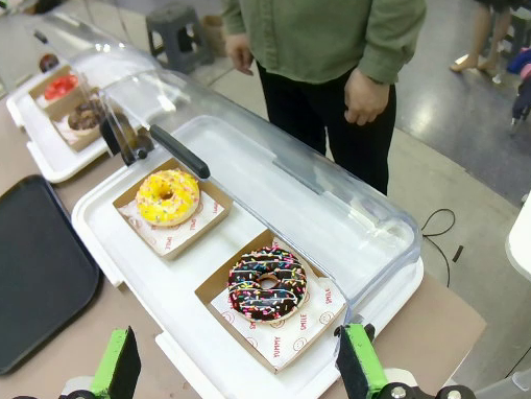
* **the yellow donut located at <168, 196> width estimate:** 89 mm
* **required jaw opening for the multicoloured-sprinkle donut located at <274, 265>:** 88 mm
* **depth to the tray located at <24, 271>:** 520 mm
